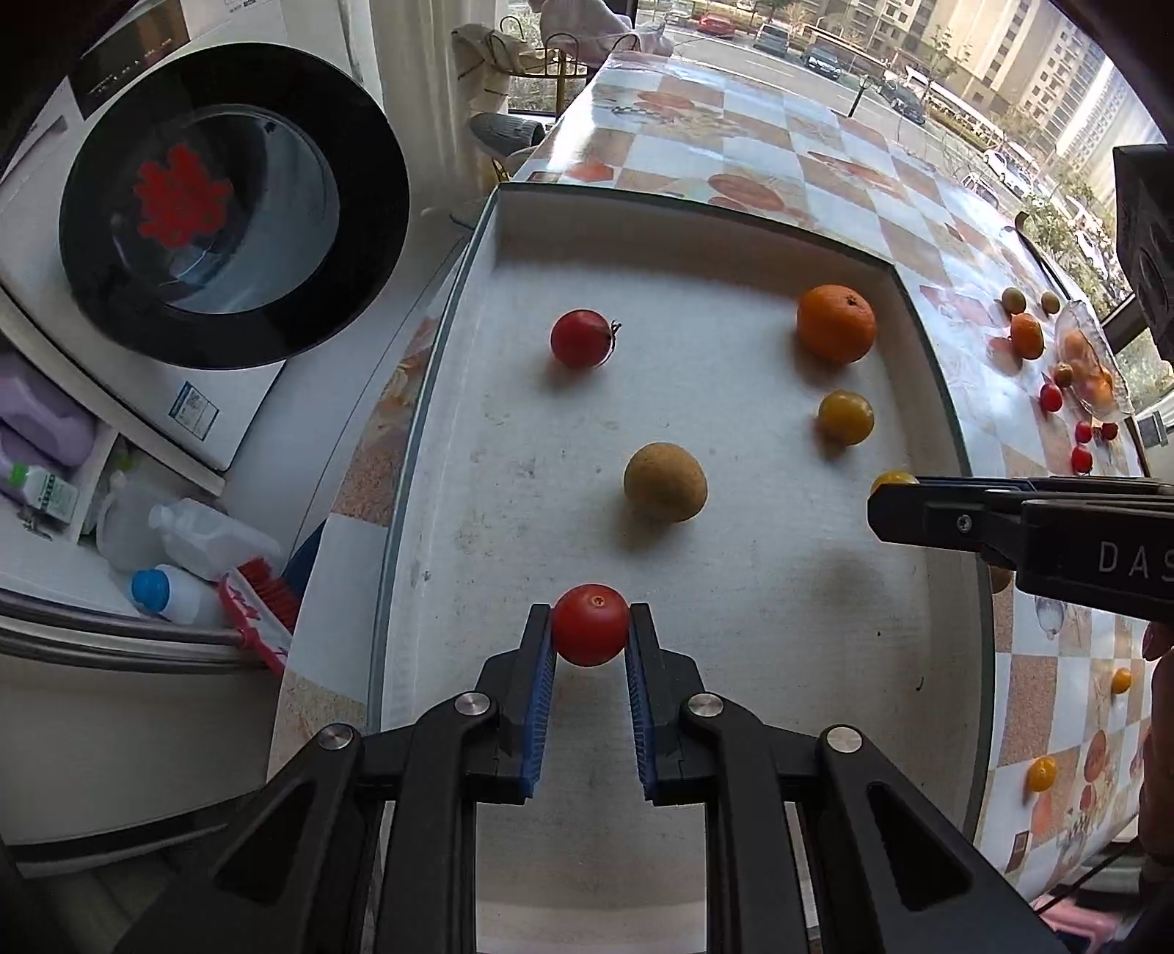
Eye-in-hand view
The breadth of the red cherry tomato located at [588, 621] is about 19 mm.
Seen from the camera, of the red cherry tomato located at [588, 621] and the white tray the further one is the white tray.
